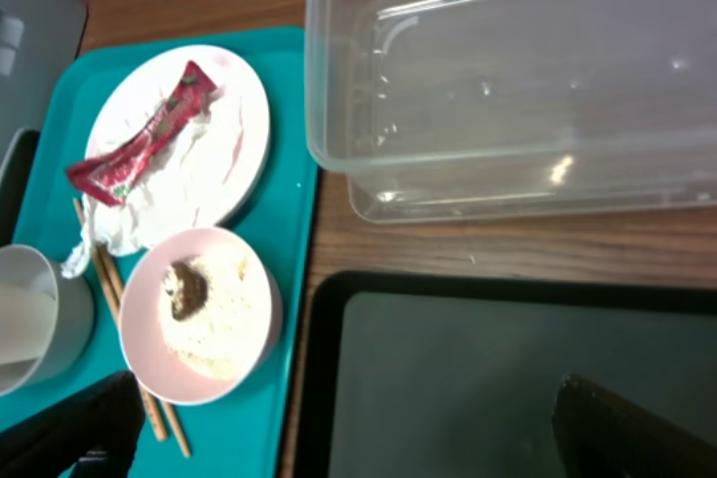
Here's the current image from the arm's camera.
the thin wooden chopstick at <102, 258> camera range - 37.6 centimeters.
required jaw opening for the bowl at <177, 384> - 11.3 centimeters.
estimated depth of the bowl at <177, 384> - 29.8 centimeters.
